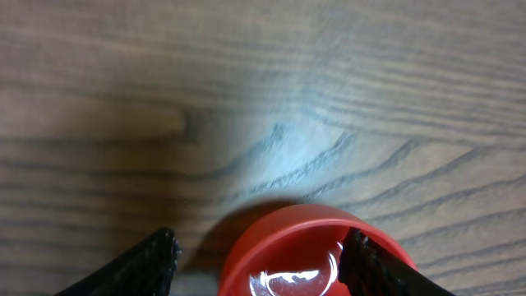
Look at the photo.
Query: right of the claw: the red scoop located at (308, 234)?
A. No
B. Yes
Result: B
